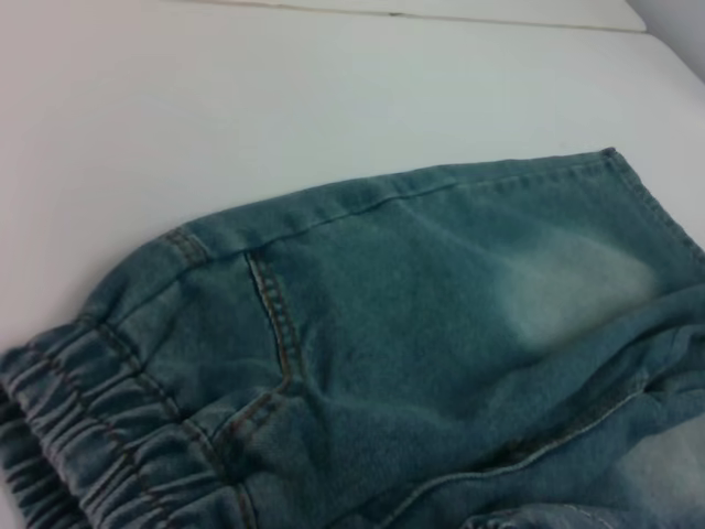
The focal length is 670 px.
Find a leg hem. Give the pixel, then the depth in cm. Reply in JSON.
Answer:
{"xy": [650, 198], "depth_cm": 54.7}

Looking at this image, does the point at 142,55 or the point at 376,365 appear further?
the point at 142,55

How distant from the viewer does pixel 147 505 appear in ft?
0.675

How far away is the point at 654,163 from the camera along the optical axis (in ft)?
1.967

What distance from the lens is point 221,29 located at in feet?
1.321

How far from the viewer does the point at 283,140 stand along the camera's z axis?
370 millimetres

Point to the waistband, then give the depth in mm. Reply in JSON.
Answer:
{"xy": [100, 419], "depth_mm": 219}

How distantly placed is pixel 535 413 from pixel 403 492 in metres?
0.081

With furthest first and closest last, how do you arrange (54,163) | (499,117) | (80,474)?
(499,117)
(54,163)
(80,474)

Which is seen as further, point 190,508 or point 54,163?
point 54,163

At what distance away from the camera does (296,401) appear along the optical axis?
0.816ft

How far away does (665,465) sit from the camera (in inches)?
14.00

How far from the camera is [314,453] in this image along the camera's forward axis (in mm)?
237

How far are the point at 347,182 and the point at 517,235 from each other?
4.81 inches

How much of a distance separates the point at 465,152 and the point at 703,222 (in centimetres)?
25.4

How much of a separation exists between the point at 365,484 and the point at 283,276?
0.105 meters

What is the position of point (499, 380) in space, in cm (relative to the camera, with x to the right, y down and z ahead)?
(7.1, 5.2, 31.0)

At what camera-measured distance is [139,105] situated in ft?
1.092

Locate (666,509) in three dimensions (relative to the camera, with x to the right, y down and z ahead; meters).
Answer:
(0.160, 0.121, 0.337)
